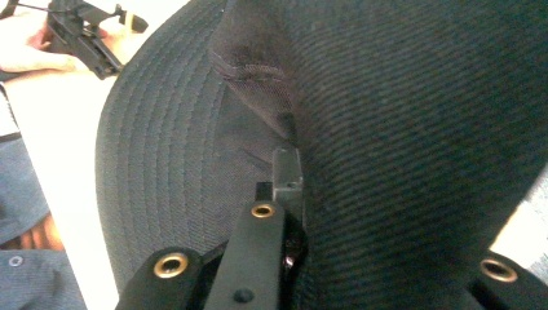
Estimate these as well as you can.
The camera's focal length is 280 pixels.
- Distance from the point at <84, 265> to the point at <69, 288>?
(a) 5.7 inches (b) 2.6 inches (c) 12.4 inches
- b
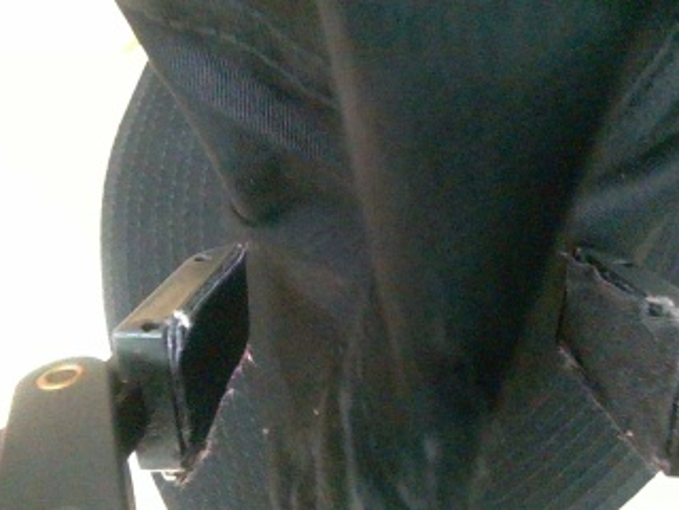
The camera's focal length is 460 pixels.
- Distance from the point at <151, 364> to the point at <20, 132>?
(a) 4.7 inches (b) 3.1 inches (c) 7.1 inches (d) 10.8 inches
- c
